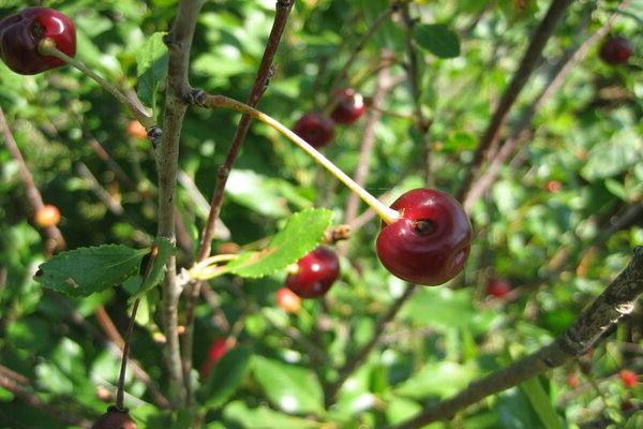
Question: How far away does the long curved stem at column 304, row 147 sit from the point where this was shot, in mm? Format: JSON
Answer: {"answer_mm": 150}

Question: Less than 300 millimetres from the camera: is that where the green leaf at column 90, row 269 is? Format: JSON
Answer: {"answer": true}

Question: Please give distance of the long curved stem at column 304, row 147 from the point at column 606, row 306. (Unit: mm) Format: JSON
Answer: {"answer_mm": 59}

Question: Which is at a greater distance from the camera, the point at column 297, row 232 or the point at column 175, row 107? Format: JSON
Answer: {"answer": "point at column 297, row 232"}

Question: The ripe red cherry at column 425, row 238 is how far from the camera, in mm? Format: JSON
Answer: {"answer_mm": 157}

